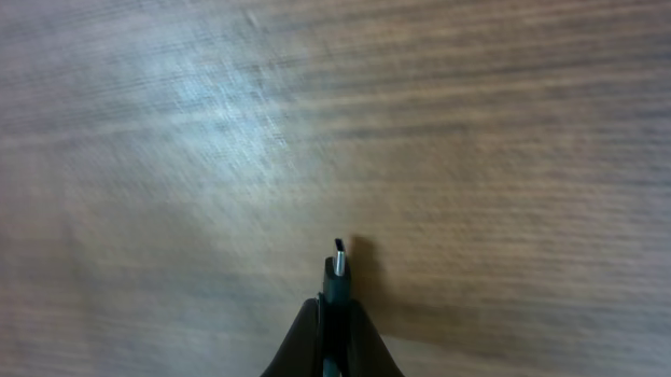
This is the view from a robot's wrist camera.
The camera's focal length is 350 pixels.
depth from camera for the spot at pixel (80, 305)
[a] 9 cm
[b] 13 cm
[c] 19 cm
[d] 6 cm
[b] 13 cm
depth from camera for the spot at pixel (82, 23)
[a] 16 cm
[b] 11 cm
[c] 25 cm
[b] 11 cm
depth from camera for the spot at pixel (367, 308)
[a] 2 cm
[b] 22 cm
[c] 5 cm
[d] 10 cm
[d] 10 cm
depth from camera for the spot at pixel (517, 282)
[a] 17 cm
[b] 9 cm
[b] 9 cm
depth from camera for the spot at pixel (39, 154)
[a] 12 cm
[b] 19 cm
[a] 12 cm
